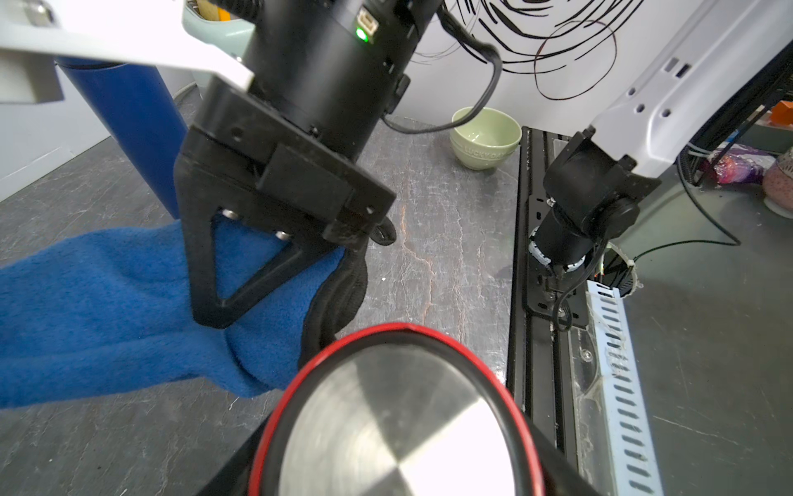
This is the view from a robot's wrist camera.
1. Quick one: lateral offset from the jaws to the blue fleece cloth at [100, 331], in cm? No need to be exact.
Should be 11 cm to the left.
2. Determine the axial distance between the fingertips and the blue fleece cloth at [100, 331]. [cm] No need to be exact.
Approximately 2 cm.
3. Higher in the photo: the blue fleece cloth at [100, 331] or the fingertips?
The blue fleece cloth at [100, 331] is higher in the photo.
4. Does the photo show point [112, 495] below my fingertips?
Yes.
